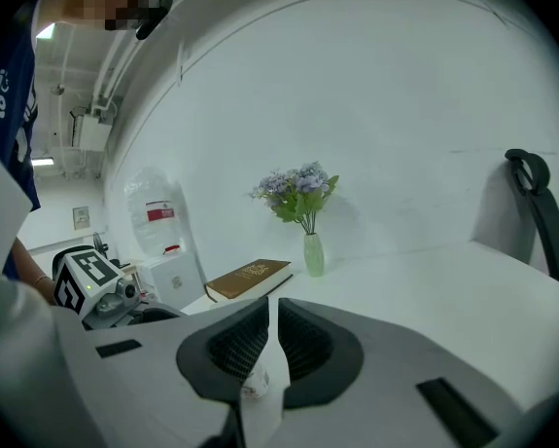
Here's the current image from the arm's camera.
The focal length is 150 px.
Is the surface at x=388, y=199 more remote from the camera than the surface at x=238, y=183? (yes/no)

No

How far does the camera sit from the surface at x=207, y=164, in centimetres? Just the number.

69.8

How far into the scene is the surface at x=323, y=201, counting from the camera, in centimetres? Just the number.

33.8

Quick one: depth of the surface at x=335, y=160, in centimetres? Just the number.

46.5

